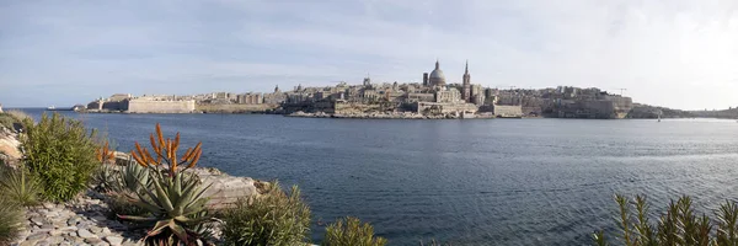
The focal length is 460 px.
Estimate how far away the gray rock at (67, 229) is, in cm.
503.9
